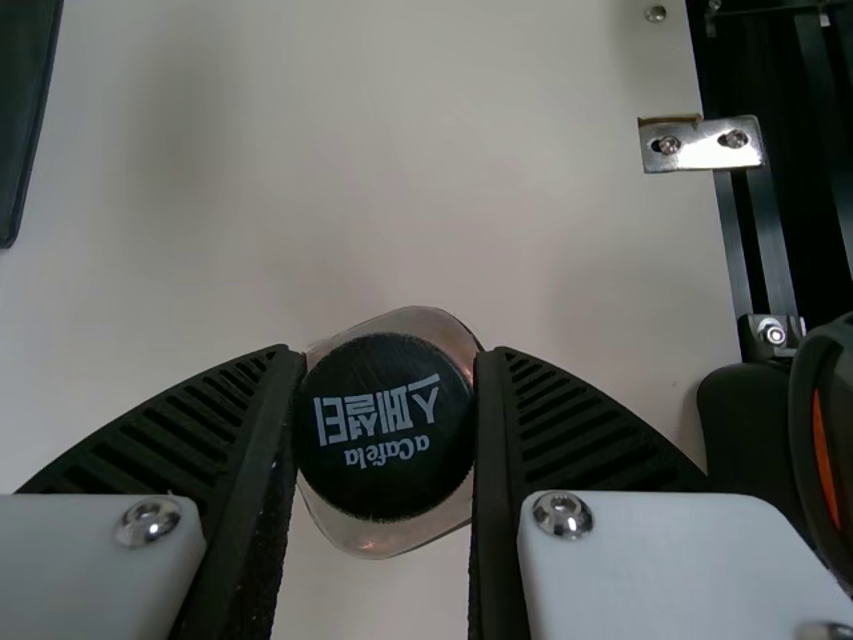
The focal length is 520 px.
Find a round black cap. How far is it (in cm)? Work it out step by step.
Position in the image: (383, 434)
Endpoints: (383, 334), (383, 520)
Size in pixels = 520 - 334 = 186 px
Real size ≈ 3.8 cm
Depth = focal length * real size / size in pixels = 520 * 3.8 / 186 = 10.6 cm
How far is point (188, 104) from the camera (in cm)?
36.9
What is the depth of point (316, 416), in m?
0.107
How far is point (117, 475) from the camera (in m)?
0.080
